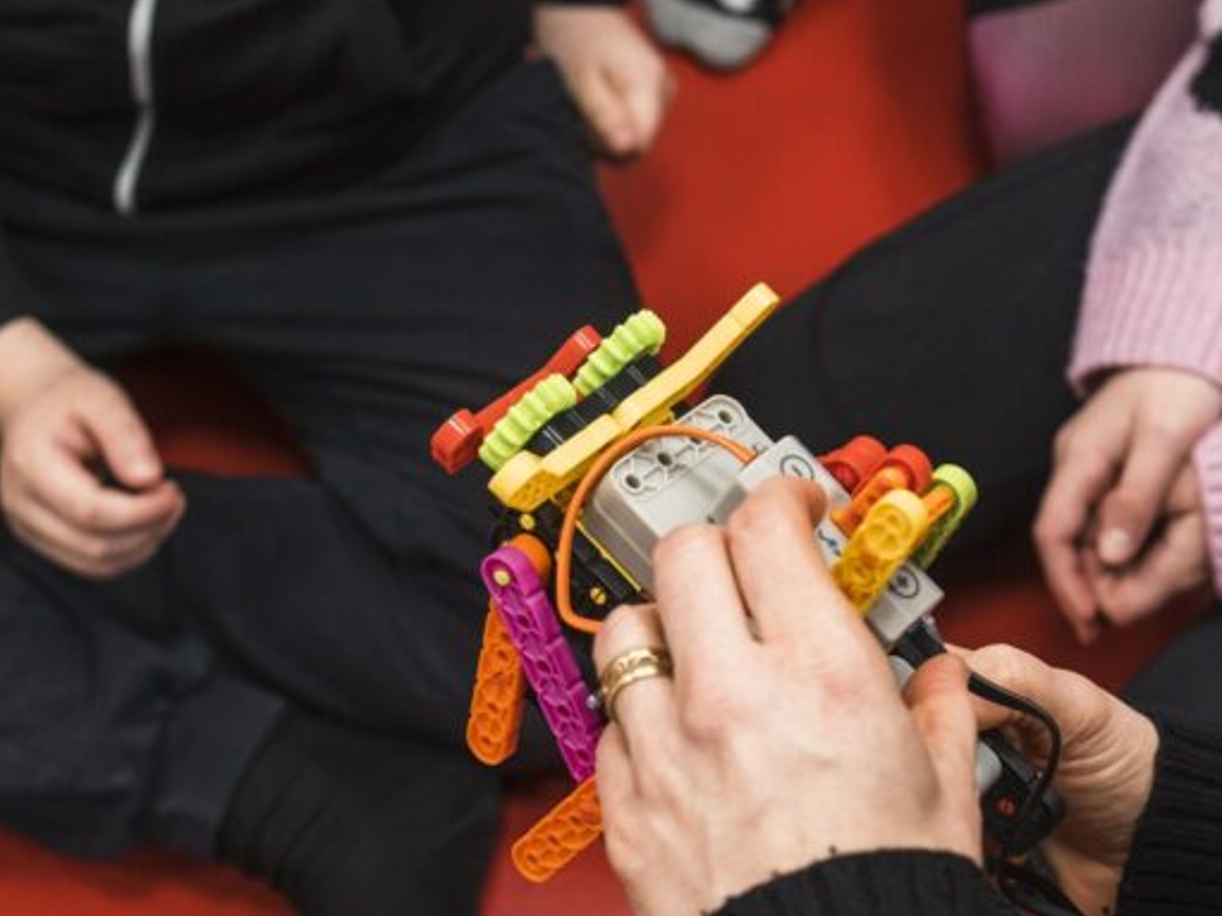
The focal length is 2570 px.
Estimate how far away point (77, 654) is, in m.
1.023
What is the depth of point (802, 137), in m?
1.187
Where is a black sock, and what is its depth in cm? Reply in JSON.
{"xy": [383, 905], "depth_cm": 99.6}
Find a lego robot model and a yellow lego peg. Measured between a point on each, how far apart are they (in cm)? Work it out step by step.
Lego robot model: pixel (654, 481), depth ≈ 65.5 cm
Yellow lego peg: pixel (632, 410), depth ≈ 65.8 cm
Offset in the image plane ≈ 2.0 cm
Depth offset = 65.8 - 65.5 = 0.3 cm
Straight-line distance = √(offset in the image plane² + depth offset²) = √(2.0² + 0.3²) = 2.0 cm
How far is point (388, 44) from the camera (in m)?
0.989
